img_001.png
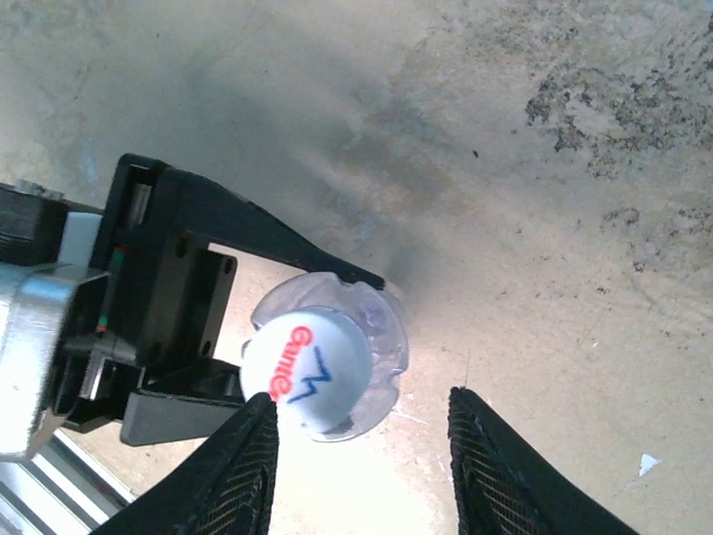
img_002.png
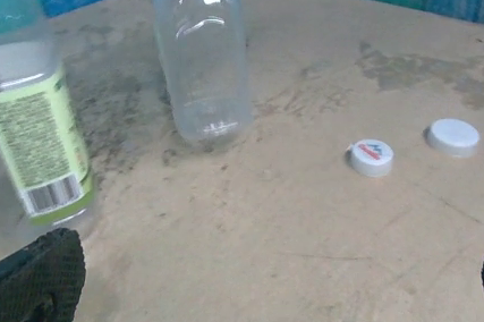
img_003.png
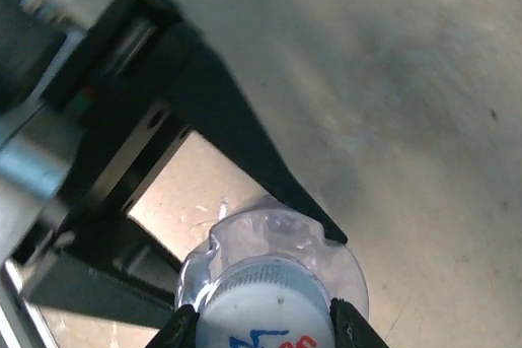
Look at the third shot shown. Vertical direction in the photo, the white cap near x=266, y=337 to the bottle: up.
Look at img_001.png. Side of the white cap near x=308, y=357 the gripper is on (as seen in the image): right
